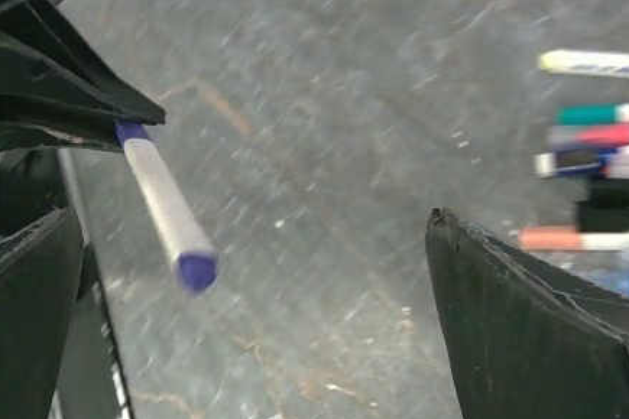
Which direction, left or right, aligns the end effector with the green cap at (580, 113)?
right
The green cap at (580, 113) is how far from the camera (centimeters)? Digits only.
33.6
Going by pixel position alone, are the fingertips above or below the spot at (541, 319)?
above
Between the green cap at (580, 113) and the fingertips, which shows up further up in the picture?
the green cap at (580, 113)
